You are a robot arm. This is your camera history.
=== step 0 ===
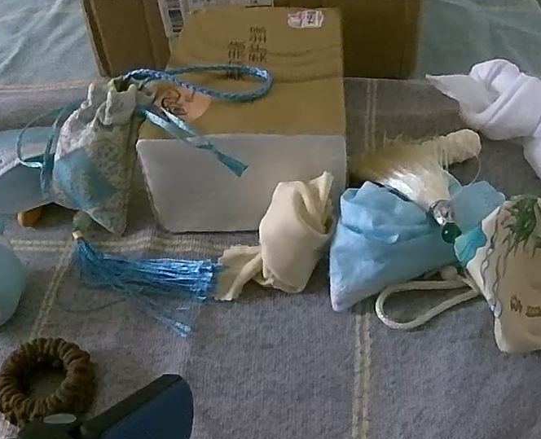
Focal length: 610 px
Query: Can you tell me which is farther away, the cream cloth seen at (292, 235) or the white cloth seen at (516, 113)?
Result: white cloth
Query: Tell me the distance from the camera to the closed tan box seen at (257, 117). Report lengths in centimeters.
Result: 27.3
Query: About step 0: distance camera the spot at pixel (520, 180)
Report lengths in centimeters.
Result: 30.9
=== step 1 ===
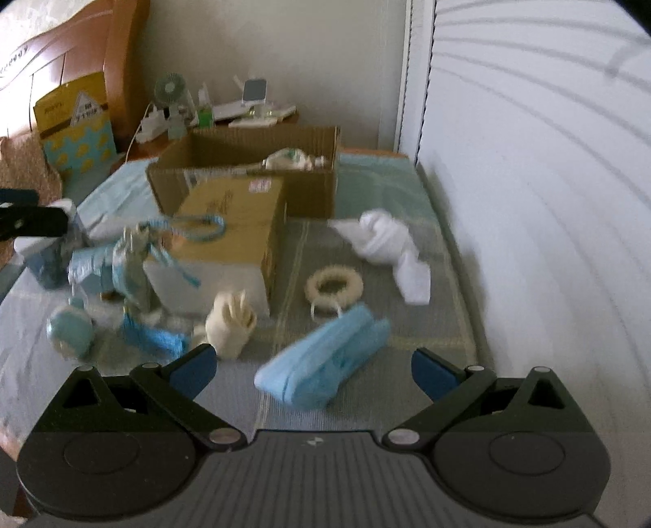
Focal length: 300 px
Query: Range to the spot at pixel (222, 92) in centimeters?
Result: 85.6
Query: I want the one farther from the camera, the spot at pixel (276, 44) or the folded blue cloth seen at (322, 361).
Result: spot at pixel (276, 44)
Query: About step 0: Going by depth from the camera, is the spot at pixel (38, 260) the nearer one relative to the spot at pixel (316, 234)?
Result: No.
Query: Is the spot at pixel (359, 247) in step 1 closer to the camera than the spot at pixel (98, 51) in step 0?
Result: Yes.
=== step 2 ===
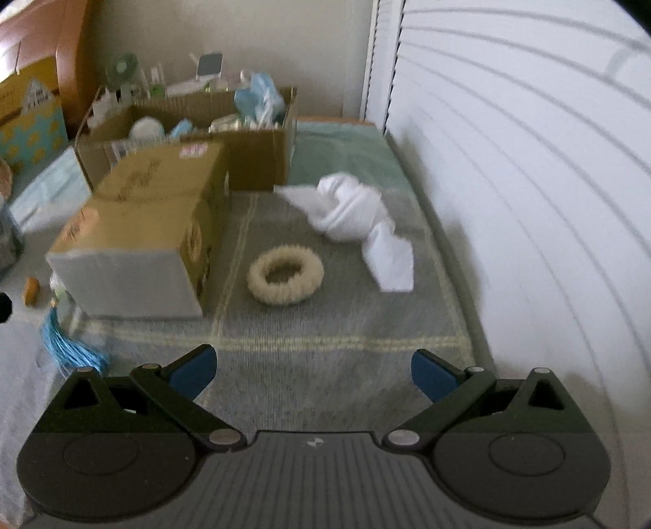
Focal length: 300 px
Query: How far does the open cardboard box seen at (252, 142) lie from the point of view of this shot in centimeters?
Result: 22.6
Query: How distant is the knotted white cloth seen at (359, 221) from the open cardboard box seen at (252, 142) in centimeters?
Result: 11.7
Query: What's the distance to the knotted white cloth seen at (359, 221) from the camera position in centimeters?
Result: 18.5
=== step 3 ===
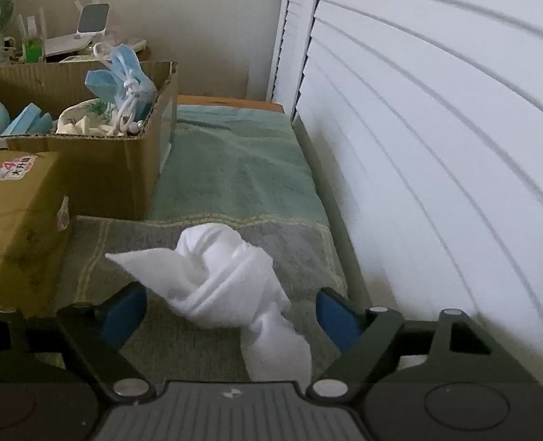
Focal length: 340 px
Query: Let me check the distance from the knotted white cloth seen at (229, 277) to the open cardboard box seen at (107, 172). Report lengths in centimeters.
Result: 10.4
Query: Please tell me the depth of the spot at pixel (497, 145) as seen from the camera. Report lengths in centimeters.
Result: 10.9
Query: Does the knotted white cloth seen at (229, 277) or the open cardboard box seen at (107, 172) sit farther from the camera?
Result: open cardboard box
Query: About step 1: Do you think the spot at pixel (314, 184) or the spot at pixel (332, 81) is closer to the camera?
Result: spot at pixel (314, 184)
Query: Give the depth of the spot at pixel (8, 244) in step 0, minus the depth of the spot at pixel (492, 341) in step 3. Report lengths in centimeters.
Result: 20.0
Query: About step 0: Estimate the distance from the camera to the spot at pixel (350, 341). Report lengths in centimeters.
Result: 25.5
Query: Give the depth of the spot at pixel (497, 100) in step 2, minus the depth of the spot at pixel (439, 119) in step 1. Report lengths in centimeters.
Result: -21.3
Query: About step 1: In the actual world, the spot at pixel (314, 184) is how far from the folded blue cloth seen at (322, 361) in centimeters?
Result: 19.5
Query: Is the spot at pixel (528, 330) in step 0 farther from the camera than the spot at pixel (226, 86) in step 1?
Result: No.
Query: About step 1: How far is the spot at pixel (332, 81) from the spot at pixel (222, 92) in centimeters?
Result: 37.5
